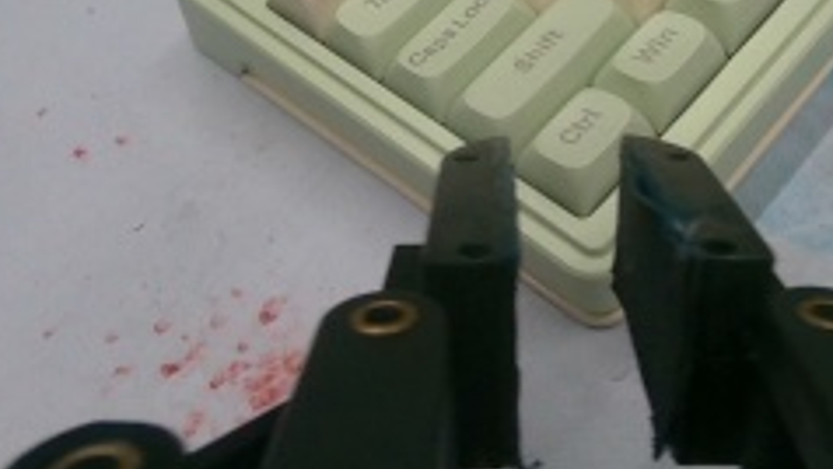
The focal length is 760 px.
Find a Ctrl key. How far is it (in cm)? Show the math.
Pixel: (586, 145)
Edges: (548, 193), (622, 101)
Size in the image = √((622 - 548)² + (193 - 101)²) = 118 px
Physical size ≈ 2.2 cm
Depth = focal length × physical size / size in the image = 760 × 2.2 / 118 = 14.2 cm
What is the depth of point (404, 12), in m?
0.162
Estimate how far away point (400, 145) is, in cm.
15.6
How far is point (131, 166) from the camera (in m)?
0.198
